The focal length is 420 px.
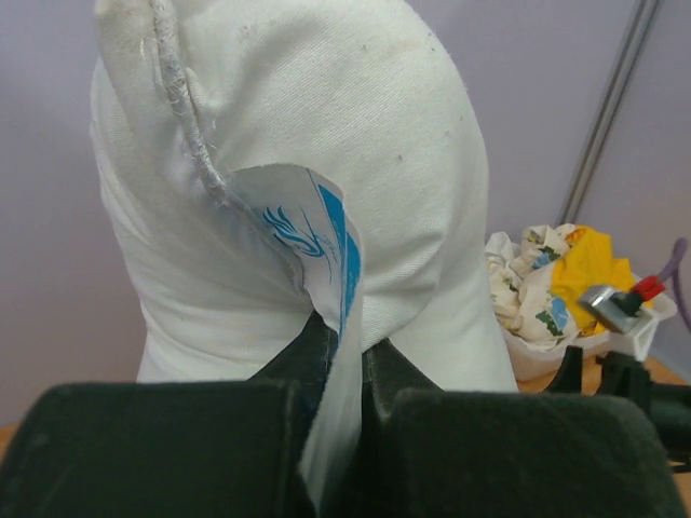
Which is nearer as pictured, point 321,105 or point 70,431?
point 70,431

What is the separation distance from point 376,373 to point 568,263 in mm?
722

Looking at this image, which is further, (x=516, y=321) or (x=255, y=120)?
(x=516, y=321)

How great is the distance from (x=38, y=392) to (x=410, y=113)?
731 millimetres

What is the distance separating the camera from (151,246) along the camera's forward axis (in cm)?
13.3

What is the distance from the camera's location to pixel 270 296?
0.430 ft

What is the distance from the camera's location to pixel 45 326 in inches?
22.22

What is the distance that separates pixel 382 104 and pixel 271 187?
1.42 inches

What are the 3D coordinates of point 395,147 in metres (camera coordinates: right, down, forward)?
(0.011, -0.030, 0.109)

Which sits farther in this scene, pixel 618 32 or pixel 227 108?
pixel 618 32

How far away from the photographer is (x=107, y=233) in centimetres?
53.4

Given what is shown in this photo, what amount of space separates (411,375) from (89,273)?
58.8 cm

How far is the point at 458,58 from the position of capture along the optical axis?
61.9cm

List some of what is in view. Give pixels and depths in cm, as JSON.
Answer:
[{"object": "pillow", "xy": [325, 130], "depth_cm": 10.7}]

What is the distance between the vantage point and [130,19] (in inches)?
3.99

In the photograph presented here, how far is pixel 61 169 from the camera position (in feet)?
1.55

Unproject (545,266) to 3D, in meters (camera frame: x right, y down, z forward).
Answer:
(0.332, 0.005, 0.719)

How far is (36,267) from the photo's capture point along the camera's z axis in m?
0.52
